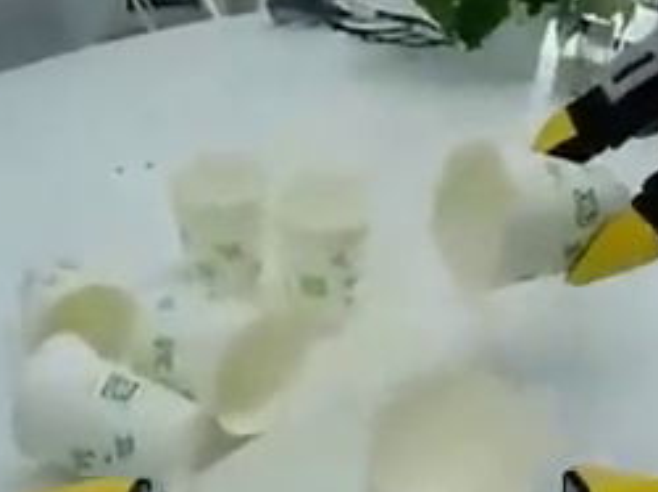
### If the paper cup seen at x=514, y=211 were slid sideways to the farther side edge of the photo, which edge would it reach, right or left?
left

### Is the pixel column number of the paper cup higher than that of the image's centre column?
yes

